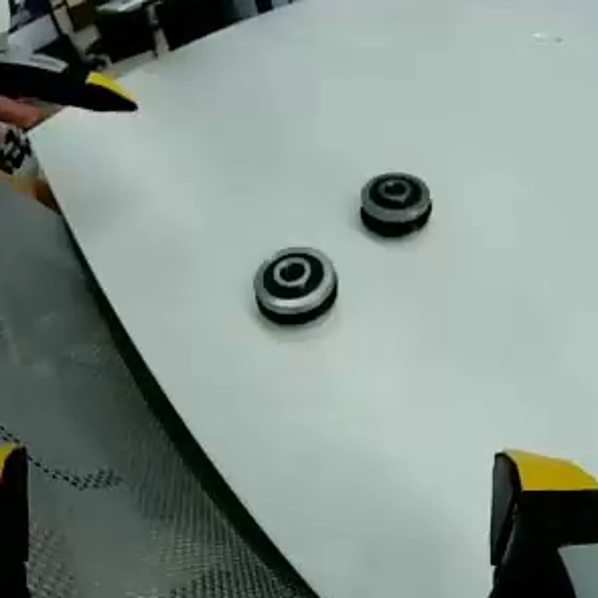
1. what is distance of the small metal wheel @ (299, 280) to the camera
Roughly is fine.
Around 21 centimeters.
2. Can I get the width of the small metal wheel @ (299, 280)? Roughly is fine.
4 centimeters
